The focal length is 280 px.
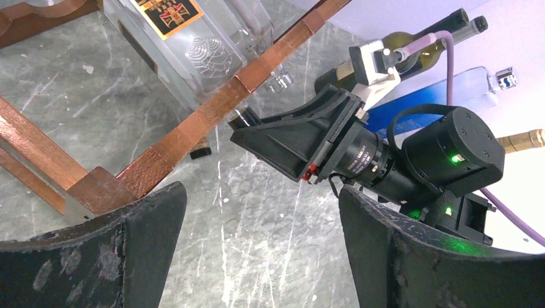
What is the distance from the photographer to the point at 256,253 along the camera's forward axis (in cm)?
44.4

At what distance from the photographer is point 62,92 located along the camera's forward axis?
336mm

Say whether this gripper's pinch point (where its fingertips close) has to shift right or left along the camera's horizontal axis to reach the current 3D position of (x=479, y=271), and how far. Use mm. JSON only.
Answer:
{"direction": "right", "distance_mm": 42}

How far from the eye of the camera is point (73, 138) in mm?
332

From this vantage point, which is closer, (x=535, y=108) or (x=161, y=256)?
(x=161, y=256)

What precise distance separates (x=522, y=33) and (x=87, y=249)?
3.031ft

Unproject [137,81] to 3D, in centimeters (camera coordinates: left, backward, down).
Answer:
(19.1, -39.3, -10.6)

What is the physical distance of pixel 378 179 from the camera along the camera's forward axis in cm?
29.2

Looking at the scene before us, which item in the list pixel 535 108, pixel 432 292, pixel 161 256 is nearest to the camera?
pixel 432 292

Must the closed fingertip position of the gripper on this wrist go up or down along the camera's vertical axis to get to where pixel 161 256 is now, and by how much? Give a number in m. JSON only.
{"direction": "down", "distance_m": 0.026}

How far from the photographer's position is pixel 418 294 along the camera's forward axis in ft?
0.222

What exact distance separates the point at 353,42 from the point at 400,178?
0.596 m

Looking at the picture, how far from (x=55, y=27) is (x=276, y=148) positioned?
1.070ft

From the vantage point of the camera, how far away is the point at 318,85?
2.019 ft

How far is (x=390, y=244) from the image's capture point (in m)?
0.083

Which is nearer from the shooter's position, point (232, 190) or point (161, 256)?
point (161, 256)

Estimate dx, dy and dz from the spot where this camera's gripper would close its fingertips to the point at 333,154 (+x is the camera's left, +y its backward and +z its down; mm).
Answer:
(-65, -116, -18)

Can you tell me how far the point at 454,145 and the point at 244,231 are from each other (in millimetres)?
315

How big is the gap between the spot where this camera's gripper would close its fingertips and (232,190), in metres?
0.303

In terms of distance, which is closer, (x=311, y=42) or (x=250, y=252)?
(x=250, y=252)

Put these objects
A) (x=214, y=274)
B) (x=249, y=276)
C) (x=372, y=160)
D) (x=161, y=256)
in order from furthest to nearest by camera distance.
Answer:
(x=249, y=276) → (x=214, y=274) → (x=372, y=160) → (x=161, y=256)

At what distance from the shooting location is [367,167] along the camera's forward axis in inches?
11.15

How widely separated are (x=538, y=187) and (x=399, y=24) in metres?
0.524

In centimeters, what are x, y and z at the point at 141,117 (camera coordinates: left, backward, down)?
(18.1, -38.5, -5.3)

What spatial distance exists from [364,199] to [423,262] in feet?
0.171

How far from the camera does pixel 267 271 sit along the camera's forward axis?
0.449 metres

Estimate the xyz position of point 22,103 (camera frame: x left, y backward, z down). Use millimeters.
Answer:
(282, -310, -59)
